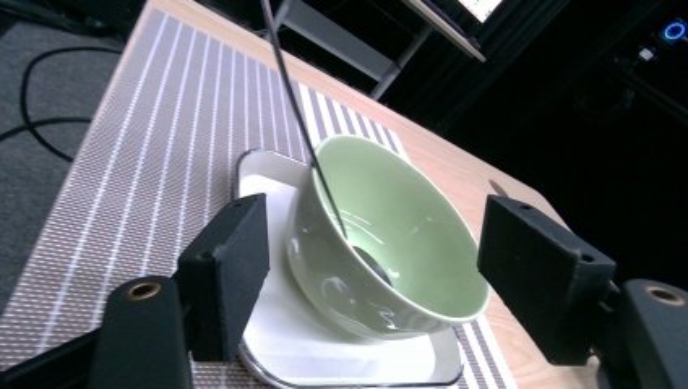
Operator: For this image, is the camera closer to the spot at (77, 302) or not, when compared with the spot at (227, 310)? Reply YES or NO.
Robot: NO
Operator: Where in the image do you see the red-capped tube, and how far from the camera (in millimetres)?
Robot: I can't tell, because I don't see any red-capped tube.
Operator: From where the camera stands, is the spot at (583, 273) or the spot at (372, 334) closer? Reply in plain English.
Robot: Of the two, the spot at (583, 273) and the spot at (372, 334), the one nearest the camera is the spot at (583, 273).
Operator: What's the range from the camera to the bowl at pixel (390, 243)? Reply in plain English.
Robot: The picture puts the bowl at pixel (390, 243) at a depth of 246 millimeters.
